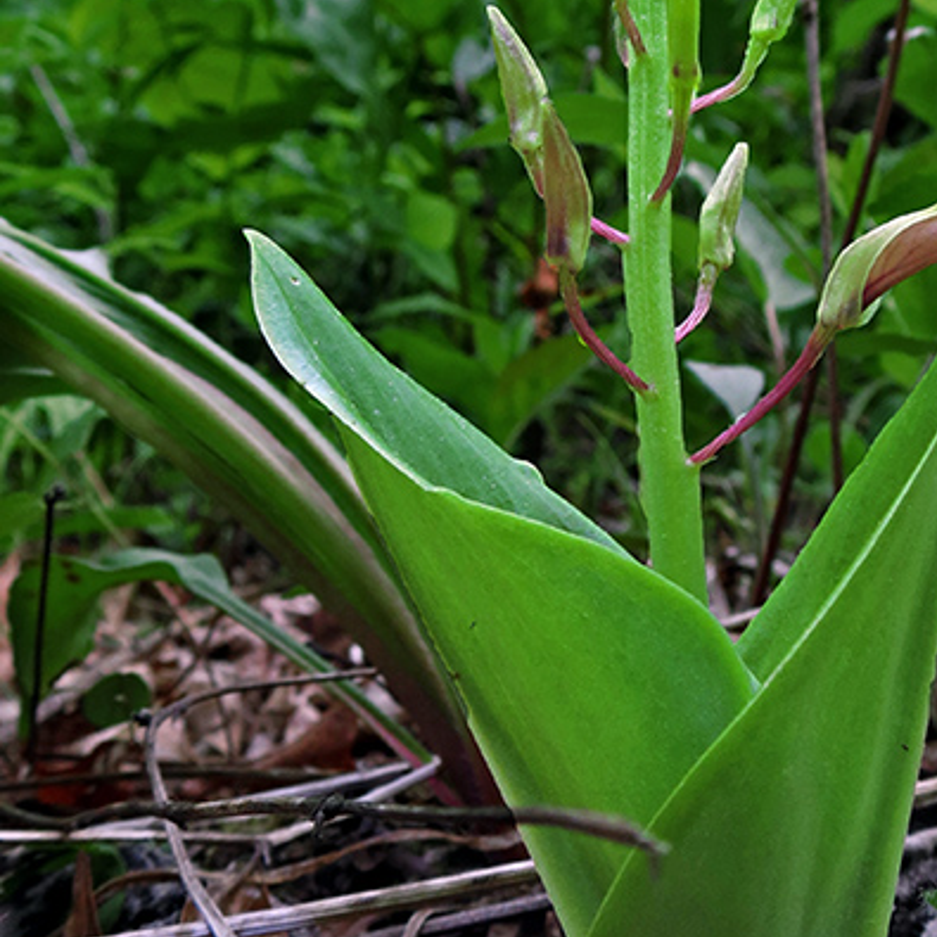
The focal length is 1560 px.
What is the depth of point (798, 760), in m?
0.082
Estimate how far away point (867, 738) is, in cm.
8.4
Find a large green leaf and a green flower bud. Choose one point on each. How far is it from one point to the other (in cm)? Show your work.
Large green leaf: at (518, 601), depth ≈ 8.4 cm
Green flower bud: at (520, 93), depth ≈ 9.5 cm
Difference across the image ≈ 3.0 cm
Depth difference = 9.5 − 8.4 = 1.1 cm
Distance = √(difference across the image² + depth difference²) = √(3.0² + 1.1²) = 3.2 cm
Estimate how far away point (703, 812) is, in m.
0.082
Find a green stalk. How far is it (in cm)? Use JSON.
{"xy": [653, 269], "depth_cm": 9.7}
